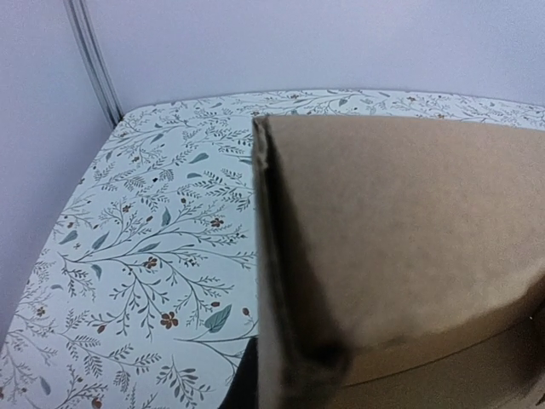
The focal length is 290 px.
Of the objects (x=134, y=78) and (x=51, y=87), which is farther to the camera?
(x=134, y=78)

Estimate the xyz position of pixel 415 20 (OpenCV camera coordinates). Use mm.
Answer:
(276, -341, 433)

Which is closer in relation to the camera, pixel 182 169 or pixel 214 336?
pixel 214 336

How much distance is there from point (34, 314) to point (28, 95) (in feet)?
1.109

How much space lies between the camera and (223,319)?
0.834 ft

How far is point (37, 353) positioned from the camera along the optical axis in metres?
0.222

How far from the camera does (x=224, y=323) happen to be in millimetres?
251

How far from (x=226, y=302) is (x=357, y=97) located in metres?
0.444

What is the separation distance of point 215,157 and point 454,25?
0.528m

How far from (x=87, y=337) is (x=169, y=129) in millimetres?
373

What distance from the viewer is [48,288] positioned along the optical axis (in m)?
0.281

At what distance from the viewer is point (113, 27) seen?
45.4cm

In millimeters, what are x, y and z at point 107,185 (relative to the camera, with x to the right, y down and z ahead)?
(-253, -24, 406)

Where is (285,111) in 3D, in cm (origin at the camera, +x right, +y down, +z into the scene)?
(2.8, -15.9, 50.1)

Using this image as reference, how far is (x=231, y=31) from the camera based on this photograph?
18.79 inches

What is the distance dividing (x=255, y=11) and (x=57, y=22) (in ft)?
1.248

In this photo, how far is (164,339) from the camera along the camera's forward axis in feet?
0.793

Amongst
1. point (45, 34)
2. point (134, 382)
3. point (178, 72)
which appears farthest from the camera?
point (178, 72)

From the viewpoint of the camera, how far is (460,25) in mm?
422

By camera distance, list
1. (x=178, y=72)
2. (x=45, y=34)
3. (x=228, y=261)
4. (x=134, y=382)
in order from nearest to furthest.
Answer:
(x=134, y=382)
(x=228, y=261)
(x=45, y=34)
(x=178, y=72)

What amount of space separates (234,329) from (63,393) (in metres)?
0.197

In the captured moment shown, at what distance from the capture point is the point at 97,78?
50.9 centimetres

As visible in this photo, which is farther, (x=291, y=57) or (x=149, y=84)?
(x=149, y=84)
